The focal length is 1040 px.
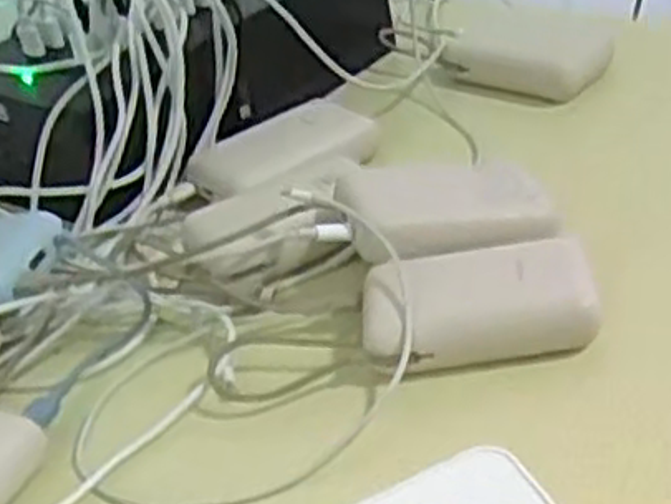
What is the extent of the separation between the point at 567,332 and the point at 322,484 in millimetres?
122

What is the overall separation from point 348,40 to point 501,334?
37.1 cm

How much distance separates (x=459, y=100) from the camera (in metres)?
0.695

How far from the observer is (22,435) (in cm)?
45.0

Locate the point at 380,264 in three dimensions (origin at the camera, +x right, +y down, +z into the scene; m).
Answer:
(0.021, 0.006, 0.486)

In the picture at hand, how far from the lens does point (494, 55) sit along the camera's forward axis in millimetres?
686

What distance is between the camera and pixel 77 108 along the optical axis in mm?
581

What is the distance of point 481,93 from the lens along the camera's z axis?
685mm

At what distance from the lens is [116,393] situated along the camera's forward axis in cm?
48.9

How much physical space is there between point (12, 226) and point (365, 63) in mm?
296

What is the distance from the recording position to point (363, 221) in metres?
0.487

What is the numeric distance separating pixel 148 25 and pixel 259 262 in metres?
0.156

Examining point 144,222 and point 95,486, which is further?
point 144,222

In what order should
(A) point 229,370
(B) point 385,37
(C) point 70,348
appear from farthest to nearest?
(B) point 385,37, (C) point 70,348, (A) point 229,370

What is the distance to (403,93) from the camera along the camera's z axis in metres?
0.708

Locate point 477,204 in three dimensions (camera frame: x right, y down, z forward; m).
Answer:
(0.070, -0.023, 0.507)

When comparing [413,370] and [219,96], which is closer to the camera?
[413,370]

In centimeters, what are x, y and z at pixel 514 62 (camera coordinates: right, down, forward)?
(11.6, -12.3, 67.1)

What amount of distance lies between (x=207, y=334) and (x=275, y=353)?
4.1 cm

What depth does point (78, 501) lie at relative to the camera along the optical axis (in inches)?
16.90

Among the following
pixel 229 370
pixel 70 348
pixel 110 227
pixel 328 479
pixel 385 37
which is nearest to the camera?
pixel 328 479

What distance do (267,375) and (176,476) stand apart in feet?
0.218

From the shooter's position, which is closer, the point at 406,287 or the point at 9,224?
the point at 406,287
